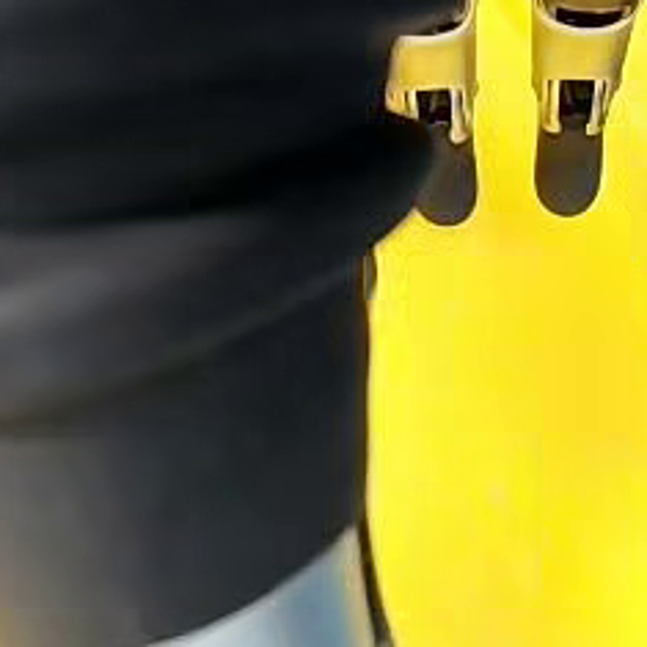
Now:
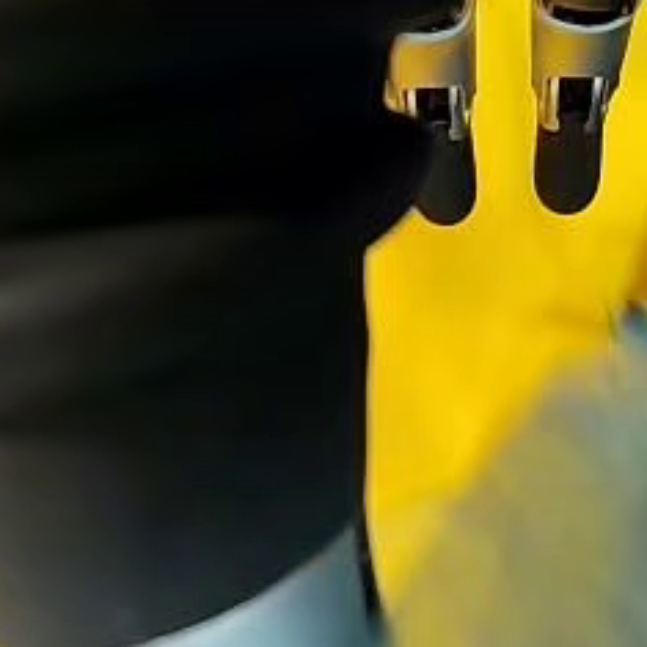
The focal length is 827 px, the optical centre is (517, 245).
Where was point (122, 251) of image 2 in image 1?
on the gripper
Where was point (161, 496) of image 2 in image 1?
on the gripper
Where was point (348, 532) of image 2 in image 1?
on the gripper
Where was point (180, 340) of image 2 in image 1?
on the gripper
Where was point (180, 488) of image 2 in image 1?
on the gripper
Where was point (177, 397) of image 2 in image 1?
on the gripper
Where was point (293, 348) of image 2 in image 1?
on the gripper
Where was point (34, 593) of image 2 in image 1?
on the gripper
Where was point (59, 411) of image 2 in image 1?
on the gripper
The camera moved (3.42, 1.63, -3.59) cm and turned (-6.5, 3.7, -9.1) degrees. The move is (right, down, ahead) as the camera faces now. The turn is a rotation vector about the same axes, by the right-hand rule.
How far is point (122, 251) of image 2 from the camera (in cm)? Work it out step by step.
Match in image 1: it moves with the camera, so can't triangulate
Estimated depth ≈ 4.5 cm
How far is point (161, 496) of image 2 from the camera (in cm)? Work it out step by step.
Match in image 1: it moves with the camera, so can't triangulate
Estimated depth ≈ 5.3 cm
